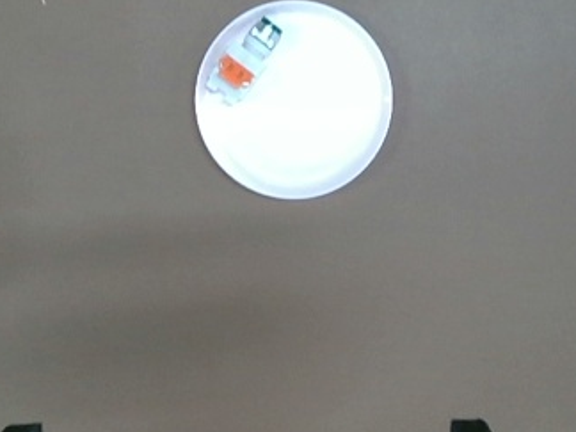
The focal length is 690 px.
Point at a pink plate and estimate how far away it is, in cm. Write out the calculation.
Location: (315, 128)
Edge pixels: (294, 0), (294, 200)
Size in pixels = 200 - 0 = 200 px
Actual size: about 18.6 cm
Depth = focal length * actual size / size in pixels = 690 * 18.6 / 200 = 64.2 cm
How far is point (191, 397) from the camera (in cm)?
69.4
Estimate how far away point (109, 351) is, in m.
0.691
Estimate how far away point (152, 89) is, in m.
0.664
